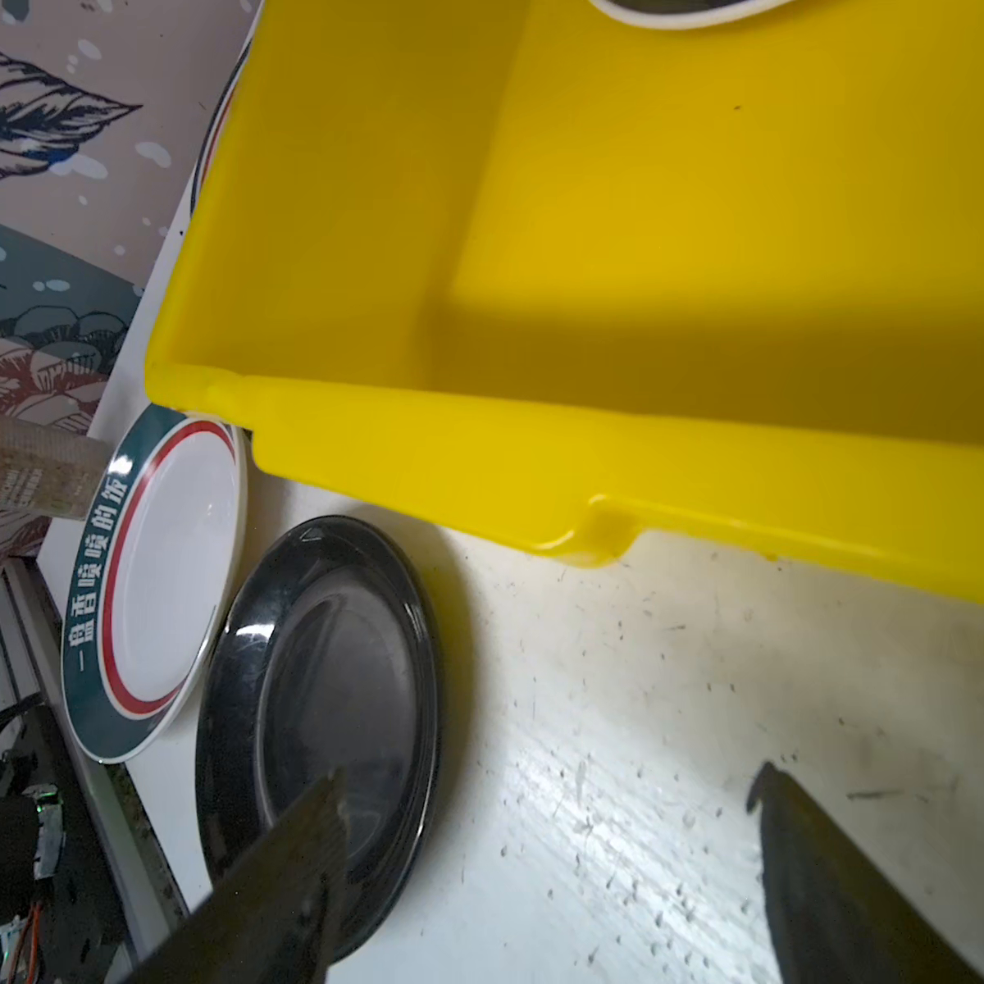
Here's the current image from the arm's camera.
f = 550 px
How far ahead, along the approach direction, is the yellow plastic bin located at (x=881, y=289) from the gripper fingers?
around 8.8 centimetres
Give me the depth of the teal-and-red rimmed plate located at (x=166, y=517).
around 35.1 centimetres
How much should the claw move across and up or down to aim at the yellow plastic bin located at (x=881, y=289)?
right 8.7 centimetres / up 6.5 centimetres
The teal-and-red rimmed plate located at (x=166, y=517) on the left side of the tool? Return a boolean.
true
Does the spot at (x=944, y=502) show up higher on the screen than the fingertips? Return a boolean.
true
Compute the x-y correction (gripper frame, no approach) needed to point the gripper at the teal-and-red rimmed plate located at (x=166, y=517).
left 24.4 centimetres / down 8.8 centimetres
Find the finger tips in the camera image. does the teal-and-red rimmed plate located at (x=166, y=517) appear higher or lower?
higher
